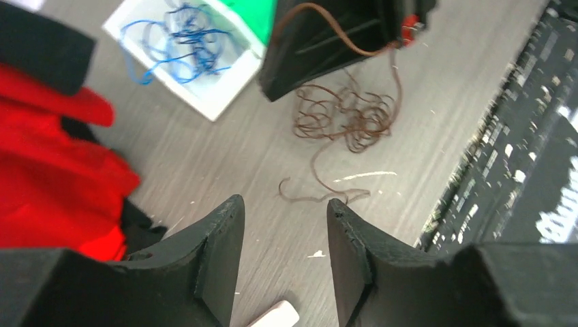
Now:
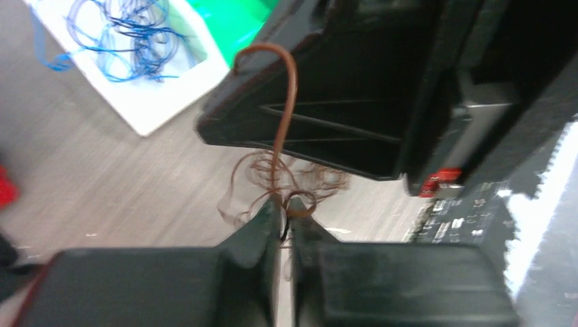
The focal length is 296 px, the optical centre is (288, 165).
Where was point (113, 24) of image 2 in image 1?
[173, 37]
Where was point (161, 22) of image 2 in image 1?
[208, 25]
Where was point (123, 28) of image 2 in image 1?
[181, 39]
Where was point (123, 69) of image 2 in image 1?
[188, 71]
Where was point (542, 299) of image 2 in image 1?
out of view
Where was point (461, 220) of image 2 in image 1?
[511, 148]
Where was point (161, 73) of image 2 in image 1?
[216, 67]
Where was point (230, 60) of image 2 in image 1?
[265, 42]
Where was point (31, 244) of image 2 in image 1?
[155, 214]
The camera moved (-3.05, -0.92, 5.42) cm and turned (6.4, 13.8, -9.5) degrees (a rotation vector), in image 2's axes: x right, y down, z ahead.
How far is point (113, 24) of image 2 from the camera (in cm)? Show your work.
Match in image 1: (173, 37)
Lens distortion: small
Without the rotation = (173, 37) rotated by (-6.4, -13.8, 9.5) degrees = (112, 37)
Disparity in y = 37 - 24 = 13 px
Pixels from centre = 37 - 165 = -128 px
Depth = (focal length * move down - pixels from centre * move ahead) / disparity = (296 * (-0.92) - (-128) * 5.42) / 13 = (-272.32 - (-693.76)) / 13 = 421.44 / 13 = 32.4 cm
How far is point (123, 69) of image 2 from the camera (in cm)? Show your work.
Match in image 1: (188, 71)
Lens distortion: small
Without the rotation = (188, 71) rotated by (-6.4, -13.8, 9.5) degrees = (122, 76)
Disparity in y = 76 - 69 = 7 px, too small to triangulate
Estimated depth ≈ 34.0 cm
